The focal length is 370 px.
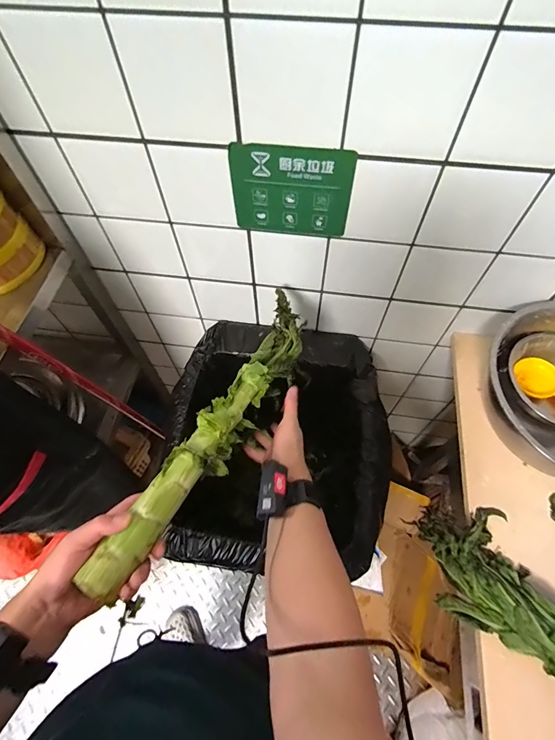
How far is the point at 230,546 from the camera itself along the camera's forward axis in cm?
72.5

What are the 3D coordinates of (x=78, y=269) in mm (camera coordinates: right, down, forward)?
(-436, -221, 802)

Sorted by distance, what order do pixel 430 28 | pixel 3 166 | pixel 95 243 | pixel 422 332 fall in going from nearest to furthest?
pixel 430 28 < pixel 3 166 < pixel 95 243 < pixel 422 332

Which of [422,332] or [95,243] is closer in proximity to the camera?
[95,243]

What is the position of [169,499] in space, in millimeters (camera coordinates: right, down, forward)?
(-128, 154, 435)

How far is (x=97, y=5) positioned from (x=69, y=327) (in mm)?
825

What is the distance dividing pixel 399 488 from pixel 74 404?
41.64 inches

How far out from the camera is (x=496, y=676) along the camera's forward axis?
55.7 centimetres

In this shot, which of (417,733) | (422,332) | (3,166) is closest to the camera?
(3,166)

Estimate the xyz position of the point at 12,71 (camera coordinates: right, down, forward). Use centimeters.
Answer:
(-37.0, -41.6, 51.1)

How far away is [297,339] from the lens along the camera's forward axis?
2.116 feet

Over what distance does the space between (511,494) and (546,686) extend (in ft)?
0.925

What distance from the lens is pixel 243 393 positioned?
55.4cm

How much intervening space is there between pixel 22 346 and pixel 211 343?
421 millimetres

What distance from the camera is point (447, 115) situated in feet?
1.543

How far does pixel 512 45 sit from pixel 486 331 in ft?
1.719

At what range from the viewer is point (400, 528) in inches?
47.03

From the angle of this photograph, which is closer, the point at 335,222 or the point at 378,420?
the point at 335,222

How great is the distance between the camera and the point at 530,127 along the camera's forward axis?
471mm

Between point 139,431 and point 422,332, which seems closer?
point 422,332

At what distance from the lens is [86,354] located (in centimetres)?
118.8

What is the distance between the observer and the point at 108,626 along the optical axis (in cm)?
122.8

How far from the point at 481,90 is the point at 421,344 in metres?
0.554
